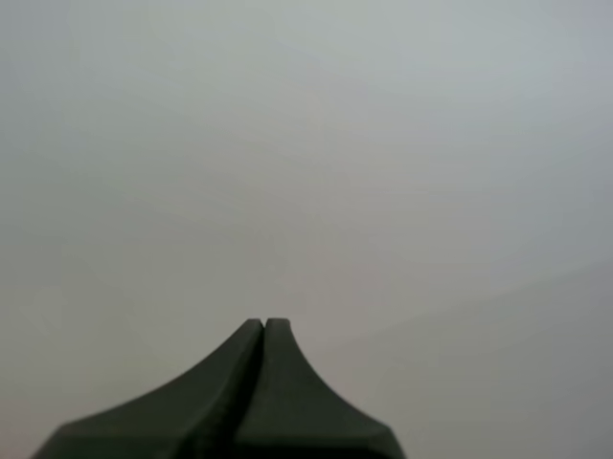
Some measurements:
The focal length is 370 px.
What depth would a depth sensor at the camera report for the surface at (x=314, y=25), in cm?
approx. 26.9 centimetres

depth from camera for the surface at (x=380, y=38)
Use cm.
approx. 26.6 centimetres

I want to know how far the surface at (x=409, y=32) is from the camera. Use cm.
approx. 26.3 centimetres

What's nearer the camera in this picture, the surface at (x=81, y=234) or the surface at (x=296, y=40)?
the surface at (x=296, y=40)

